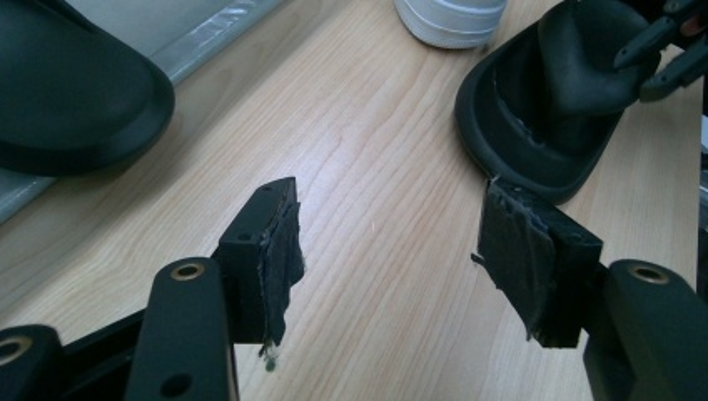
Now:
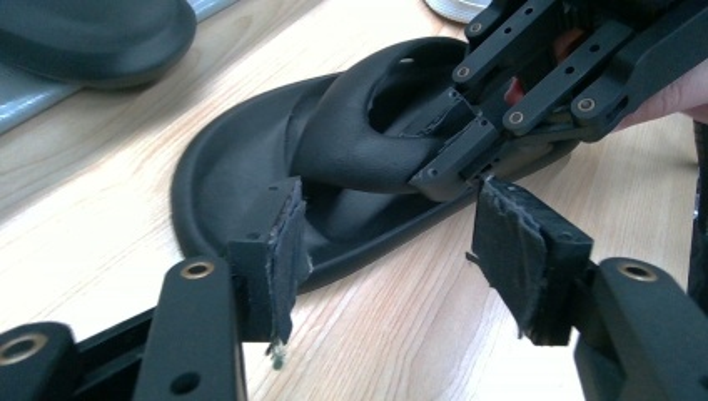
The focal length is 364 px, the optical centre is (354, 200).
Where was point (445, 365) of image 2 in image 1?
out of view
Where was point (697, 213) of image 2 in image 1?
[697, 225]
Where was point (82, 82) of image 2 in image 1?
[65, 176]
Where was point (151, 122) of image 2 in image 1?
[139, 200]
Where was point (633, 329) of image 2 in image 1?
on the gripper
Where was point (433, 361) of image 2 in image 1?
out of view
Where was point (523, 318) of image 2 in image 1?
on the gripper
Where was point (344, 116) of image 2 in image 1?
moved
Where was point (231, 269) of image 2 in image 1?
on the gripper
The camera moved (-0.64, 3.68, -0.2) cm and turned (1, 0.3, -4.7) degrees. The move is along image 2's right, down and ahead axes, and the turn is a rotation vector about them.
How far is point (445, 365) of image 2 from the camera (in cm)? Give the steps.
In image 1: out of view, so can't triangulate
Depth by eye: about 17.7 cm
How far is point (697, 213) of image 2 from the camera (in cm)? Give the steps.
In image 1: (697, 225)
Lens distortion: small
With the camera's turn undone = (697, 225) rotated by (-1, -0.3, 4.7) degrees = (691, 259)
Parallax in y = 259 - 213 = 46 px
Pixels from centre = 259 - 200 = 59 px
Depth = (focal length * move down - pixels from centre * move ahead) / parallax = (364 * 3.68 - 59 * (-0.2)) / 46 = (1339.52 - (-11.8)) / 46 = 1351.32 / 46 = 29.4 cm
